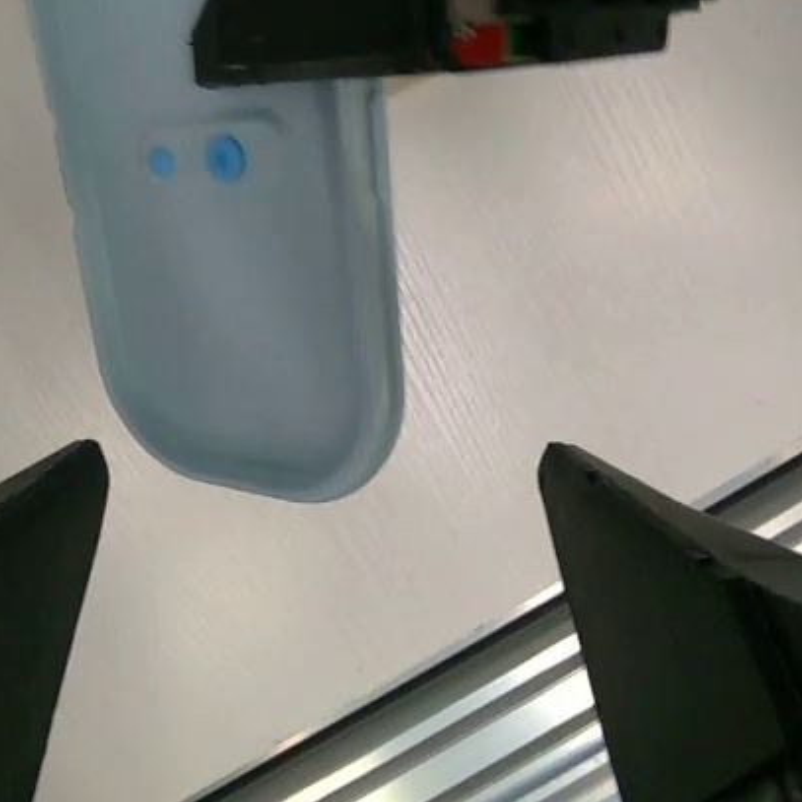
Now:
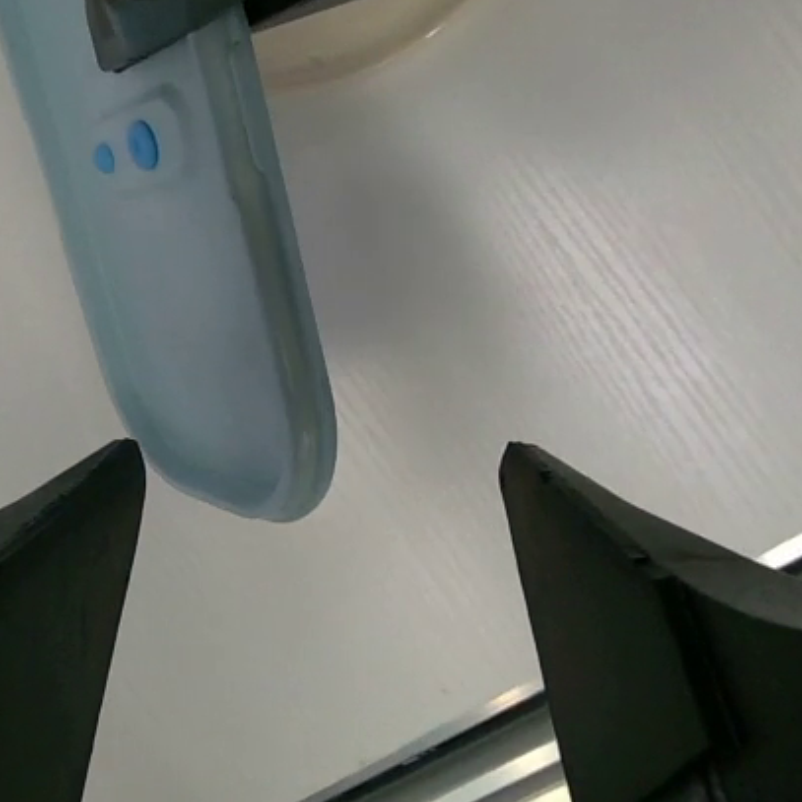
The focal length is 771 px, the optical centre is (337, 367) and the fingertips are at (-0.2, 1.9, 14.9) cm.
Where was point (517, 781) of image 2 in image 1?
[369, 771]
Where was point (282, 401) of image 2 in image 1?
[354, 397]
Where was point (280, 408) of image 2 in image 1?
[349, 403]
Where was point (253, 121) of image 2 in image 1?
[382, 160]
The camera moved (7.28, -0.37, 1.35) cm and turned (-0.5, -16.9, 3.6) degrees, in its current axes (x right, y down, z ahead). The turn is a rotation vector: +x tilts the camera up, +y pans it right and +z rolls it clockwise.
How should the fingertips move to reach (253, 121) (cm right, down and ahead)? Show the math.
In image 1: (382, 160)
Lens distortion: small
With the camera's turn undone = (382, 160) rotated by (0.5, 16.9, -3.6) degrees = (607, 130)
Shift in x = 607 − 253 = 354 px
Pixels from centre = 607 − 337 = 270 px
Depth = (focal length × move right − pixels from centre × move ahead) ÷ shift = (771 × 7.28 − 270 × 1.35) ÷ 354 = (5612.88 − 364.5) ÷ 354 = 5248.38 ÷ 354 = 14.8 cm
Right of the camera = (x − centre x) × depth ÷ focal length = (253 − 337) × 14.8 ÷ 771 = -1.6 cm
Down from the camera = (y − centre y) × depth ÷ focal length = (121 − 367) × 14.8 ÷ 771 = -4.7 cm
Offset = (right, down, depth) − fingertips = (-1.6, -4.7, 14.8) − (-0.2, 1.9, 14.9) = (-1.4, -6.6, -0.1) cm
Between the fingers? no
